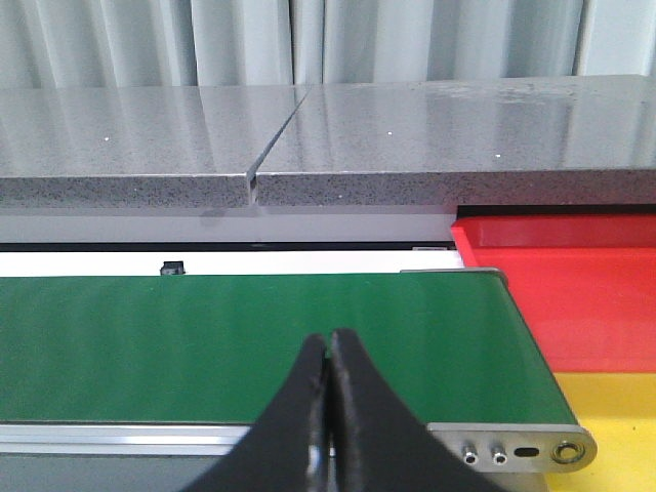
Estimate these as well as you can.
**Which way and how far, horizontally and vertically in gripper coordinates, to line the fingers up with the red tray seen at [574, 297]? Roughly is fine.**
Right 22 centimetres, down 15 centimetres.

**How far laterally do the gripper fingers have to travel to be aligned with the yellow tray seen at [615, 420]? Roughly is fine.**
Right 18 centimetres.

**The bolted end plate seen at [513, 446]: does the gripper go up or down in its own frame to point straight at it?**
Down.

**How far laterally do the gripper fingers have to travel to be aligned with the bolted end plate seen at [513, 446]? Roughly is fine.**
Right 9 centimetres.

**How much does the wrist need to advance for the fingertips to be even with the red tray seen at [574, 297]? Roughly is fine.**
32 centimetres.

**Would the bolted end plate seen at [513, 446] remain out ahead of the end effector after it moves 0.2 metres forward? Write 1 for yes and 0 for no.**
0

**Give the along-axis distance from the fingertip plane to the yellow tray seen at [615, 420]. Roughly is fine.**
17 centimetres.

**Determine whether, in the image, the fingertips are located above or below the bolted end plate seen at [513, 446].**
Above.

